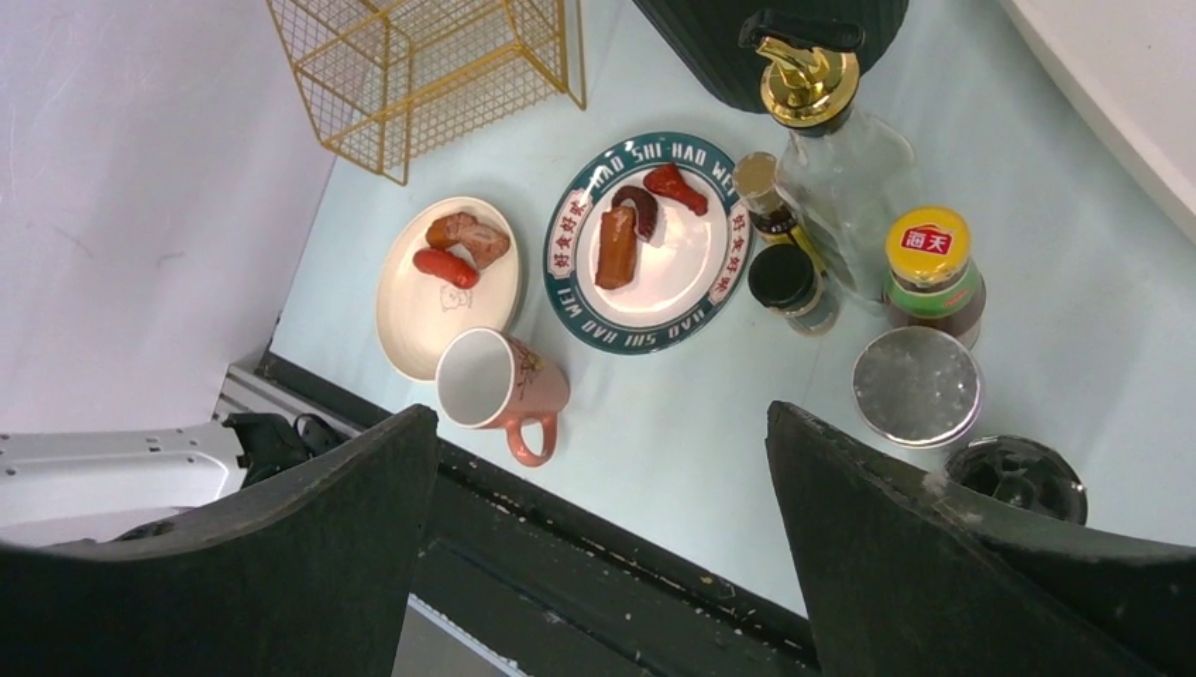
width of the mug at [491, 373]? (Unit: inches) ~2.9 inches
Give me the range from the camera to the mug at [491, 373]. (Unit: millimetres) ~516 millimetres
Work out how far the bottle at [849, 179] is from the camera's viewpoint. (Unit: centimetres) ~26.4 centimetres
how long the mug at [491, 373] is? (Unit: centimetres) ~11.6 centimetres
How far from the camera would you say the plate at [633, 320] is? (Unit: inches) ~20.9 inches
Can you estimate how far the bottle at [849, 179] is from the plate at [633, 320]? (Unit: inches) ~11.2 inches
